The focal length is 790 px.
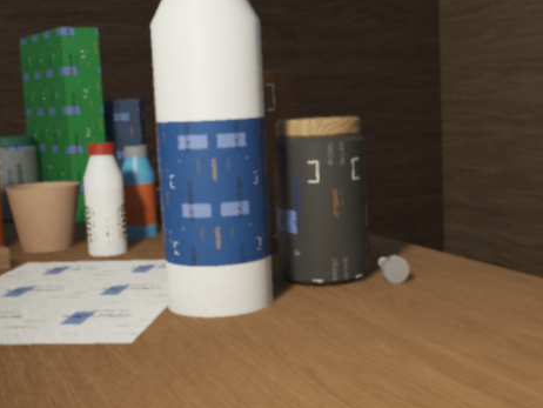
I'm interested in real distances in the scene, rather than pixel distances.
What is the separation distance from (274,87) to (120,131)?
46.6 cm

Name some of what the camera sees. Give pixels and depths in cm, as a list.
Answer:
- cup [45, 214]: 94.2 cm
- box [64, 102]: 115.9 cm

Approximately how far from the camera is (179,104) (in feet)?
2.01

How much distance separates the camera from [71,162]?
1165 mm

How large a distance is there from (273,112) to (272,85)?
2.9 centimetres

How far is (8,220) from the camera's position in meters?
1.22

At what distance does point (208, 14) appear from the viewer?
0.60 m

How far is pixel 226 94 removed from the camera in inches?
24.04

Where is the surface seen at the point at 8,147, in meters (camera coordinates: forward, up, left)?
(1.207, 0.086, 0.398)

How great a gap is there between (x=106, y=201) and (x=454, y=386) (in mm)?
547

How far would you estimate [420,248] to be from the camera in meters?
0.87

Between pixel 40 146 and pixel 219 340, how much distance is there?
79.9 centimetres

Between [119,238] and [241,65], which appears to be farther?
[119,238]

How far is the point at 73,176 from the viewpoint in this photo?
1.17m

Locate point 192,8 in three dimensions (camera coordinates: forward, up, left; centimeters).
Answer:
(60.4, 14.9, 6.1)

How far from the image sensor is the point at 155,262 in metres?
0.86
